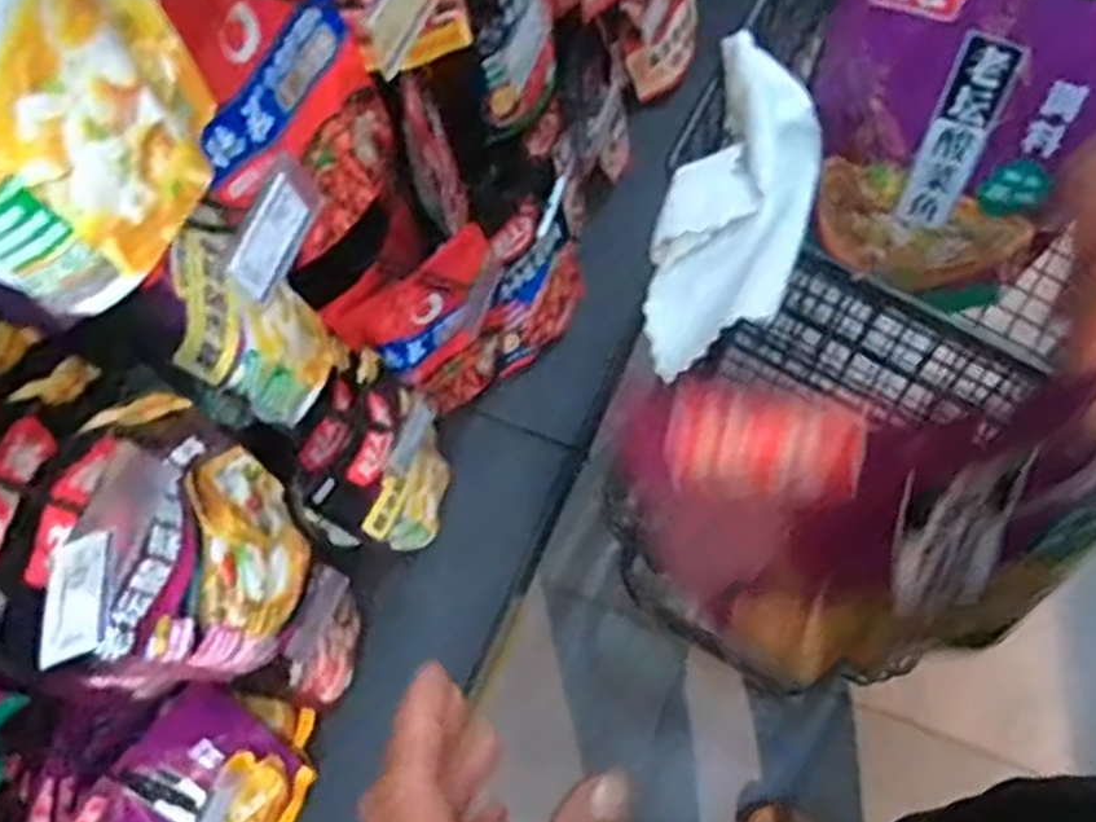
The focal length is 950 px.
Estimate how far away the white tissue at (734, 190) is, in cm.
57.0
